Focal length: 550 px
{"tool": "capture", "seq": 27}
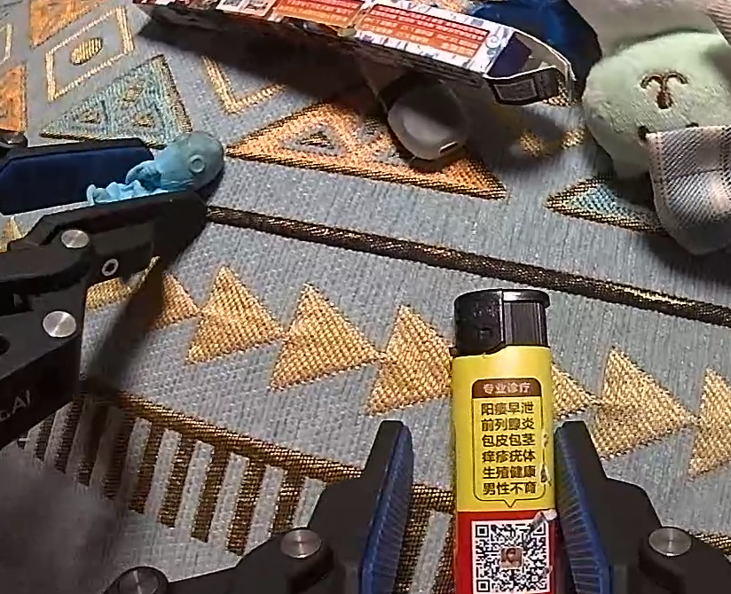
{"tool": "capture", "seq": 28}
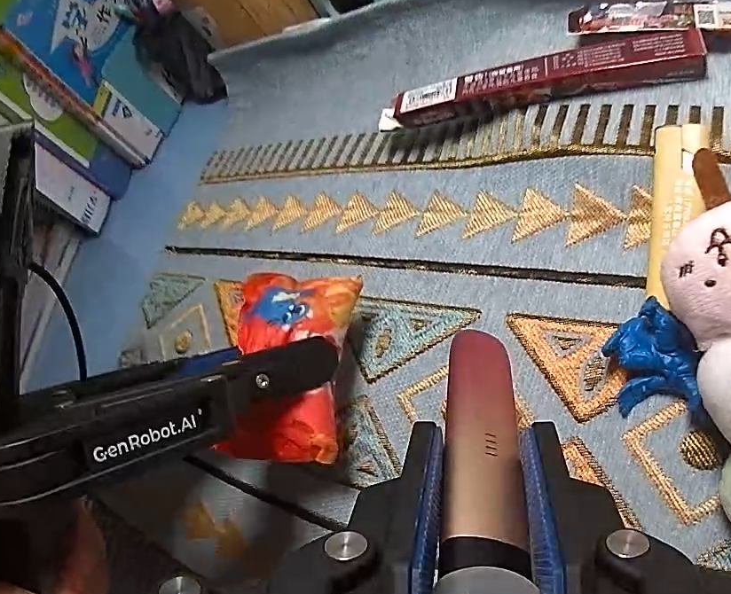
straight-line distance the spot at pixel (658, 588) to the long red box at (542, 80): 0.218 metres
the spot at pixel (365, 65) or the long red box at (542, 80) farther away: the spot at pixel (365, 65)
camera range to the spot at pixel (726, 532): 0.142 metres
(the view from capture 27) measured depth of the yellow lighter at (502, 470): 0.108 metres
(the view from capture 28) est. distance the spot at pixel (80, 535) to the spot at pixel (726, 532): 0.217 metres
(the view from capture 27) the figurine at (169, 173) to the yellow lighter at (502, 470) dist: 0.122 metres
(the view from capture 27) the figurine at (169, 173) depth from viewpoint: 0.154 metres
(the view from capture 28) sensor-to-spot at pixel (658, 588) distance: 0.061 metres
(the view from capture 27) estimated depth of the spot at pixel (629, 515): 0.080 metres
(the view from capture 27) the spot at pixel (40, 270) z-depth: 0.108 metres
